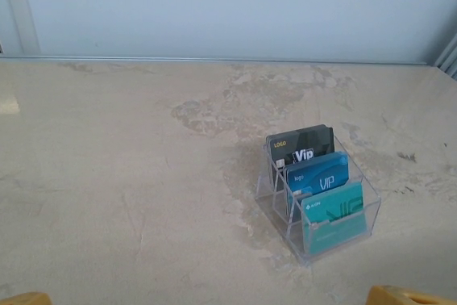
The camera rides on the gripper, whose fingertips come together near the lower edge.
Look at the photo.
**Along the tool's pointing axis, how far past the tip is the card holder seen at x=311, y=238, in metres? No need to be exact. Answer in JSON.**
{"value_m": 0.19}

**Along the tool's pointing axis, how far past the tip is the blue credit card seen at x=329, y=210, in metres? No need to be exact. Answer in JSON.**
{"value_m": 0.21}

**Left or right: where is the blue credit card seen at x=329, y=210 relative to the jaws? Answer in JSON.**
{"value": "right"}

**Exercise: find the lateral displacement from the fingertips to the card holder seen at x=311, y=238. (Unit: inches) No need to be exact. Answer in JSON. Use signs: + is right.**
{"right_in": 4}

